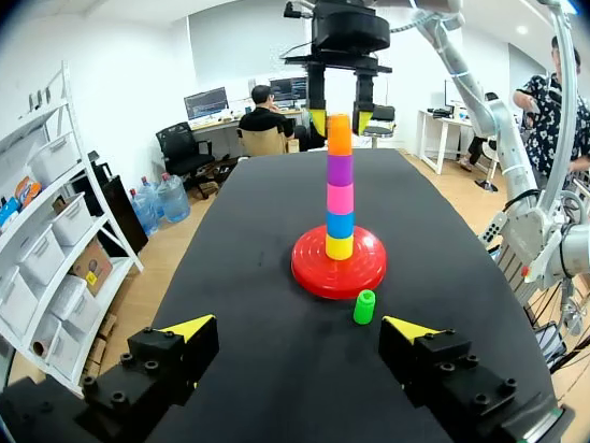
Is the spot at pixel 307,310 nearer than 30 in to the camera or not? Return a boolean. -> True
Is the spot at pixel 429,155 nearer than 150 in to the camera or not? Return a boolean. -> True
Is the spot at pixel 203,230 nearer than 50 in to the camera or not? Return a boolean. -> True
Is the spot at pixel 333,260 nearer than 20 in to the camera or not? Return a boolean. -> True
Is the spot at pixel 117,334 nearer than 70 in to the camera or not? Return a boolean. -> True
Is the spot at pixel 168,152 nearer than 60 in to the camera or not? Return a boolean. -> False
